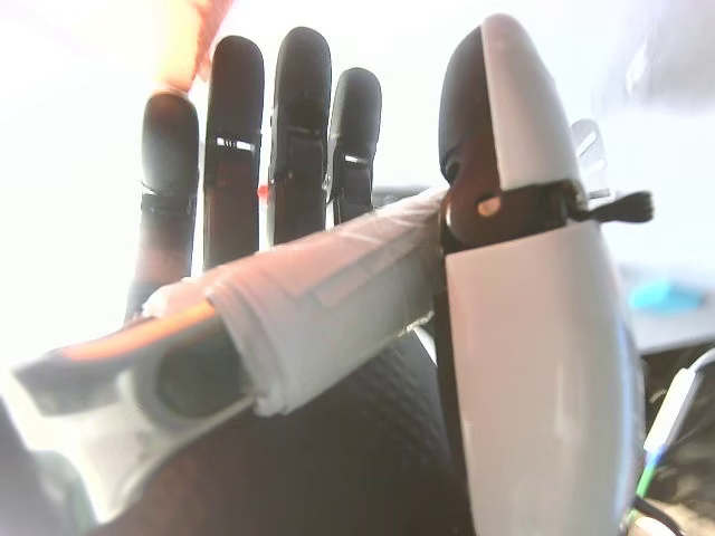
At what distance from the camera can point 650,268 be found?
0.995ft

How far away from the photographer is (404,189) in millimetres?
312
